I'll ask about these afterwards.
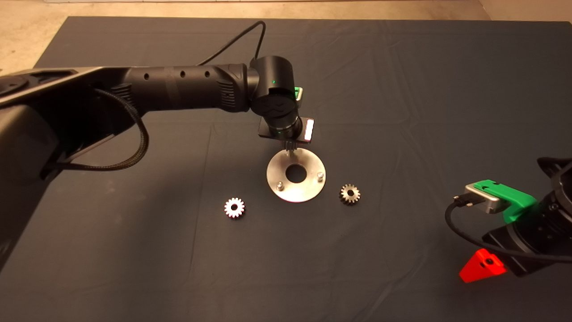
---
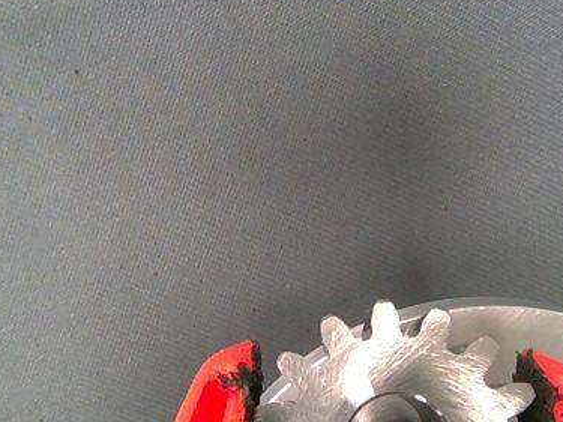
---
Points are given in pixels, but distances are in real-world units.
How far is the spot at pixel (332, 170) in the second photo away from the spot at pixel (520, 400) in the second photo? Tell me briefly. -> ~62 millimetres
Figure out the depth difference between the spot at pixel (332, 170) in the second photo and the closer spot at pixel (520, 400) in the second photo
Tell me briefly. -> I'd say 47 millimetres.
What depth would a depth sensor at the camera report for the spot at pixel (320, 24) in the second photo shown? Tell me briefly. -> 121 millimetres or so.
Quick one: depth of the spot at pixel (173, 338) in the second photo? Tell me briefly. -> 129 millimetres, roughly.
